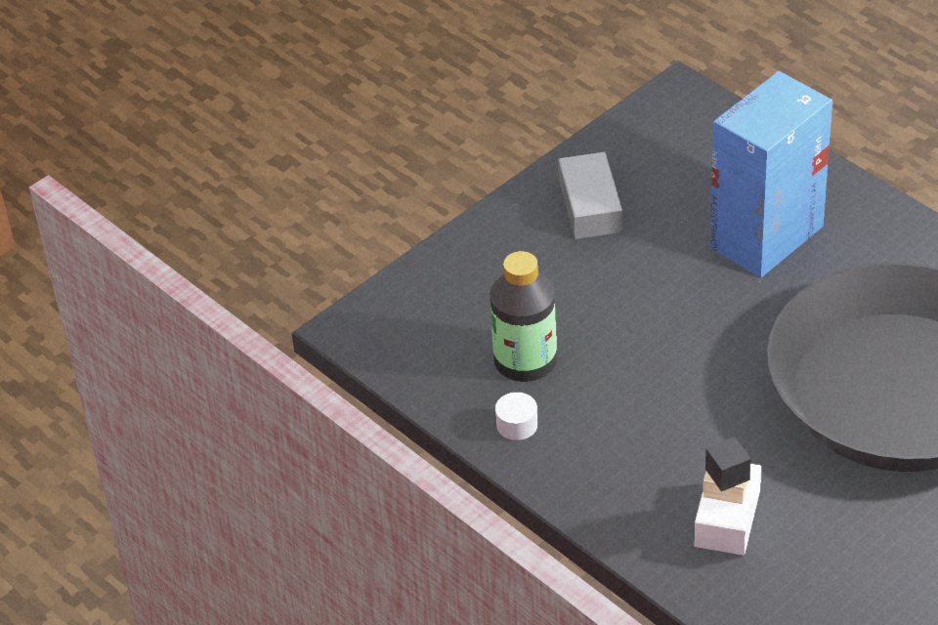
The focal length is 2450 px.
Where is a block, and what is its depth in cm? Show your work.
Pixel: (728, 520)
Edges: (700, 499), (753, 512)
Size in pixels = √((753 − 700)² + (512 − 499)²) = 55 px
True size ≈ 4.6 cm
Distance = focal length × true size / size in pixels = 2450 × 4.6 / 55 = 204.9 cm
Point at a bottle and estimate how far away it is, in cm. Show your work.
Pixel: (523, 320)
Edges: (491, 318), (555, 315)
Size in pixels = √((555 − 491)² + (318 − 315)²) = 64 px
True size ≈ 5.7 cm
Distance = focal length × true size / size in pixels = 2450 × 5.7 / 64 = 218.2 cm
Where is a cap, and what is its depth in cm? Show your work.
Pixel: (516, 416)
Edges: (516, 393), (516, 439)
Size in pixels = 439 − 393 = 46 px
True size ≈ 4.3 cm
Distance = focal length × true size / size in pixels = 2450 × 4.3 / 46 = 229.0 cm
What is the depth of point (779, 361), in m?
2.200
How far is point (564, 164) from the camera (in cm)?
239.7
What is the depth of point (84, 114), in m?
3.972
